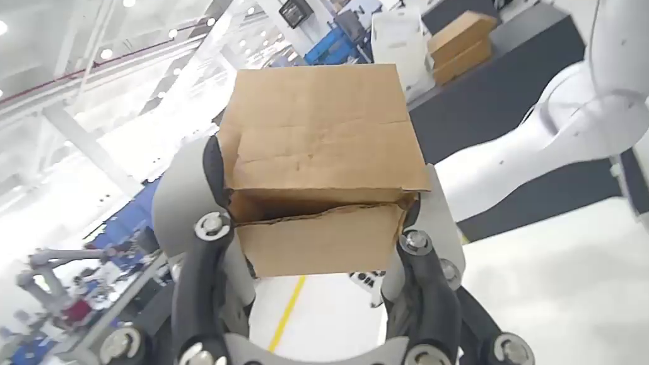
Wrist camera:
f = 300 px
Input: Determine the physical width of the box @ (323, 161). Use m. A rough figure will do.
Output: Around 0.07 metres, I'd say.
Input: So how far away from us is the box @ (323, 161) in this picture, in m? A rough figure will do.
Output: I'd say 0.11 metres.
